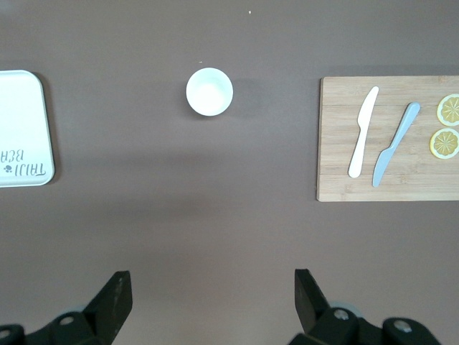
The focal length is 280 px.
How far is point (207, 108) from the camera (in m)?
0.502
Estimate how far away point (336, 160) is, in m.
0.535
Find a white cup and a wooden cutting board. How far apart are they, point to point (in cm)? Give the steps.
White cup: at (209, 86), depth ~ 50.1 cm
Wooden cutting board: at (417, 175), depth ~ 53.7 cm
Gap across the image ~ 43.3 cm
Depth gap = 53.7 - 50.1 = 3.6 cm
Distance = sqrt(gap across the image**2 + depth gap**2) = sqrt(43.3**2 + 3.6**2) = 43.4 cm
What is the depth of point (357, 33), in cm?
51.2
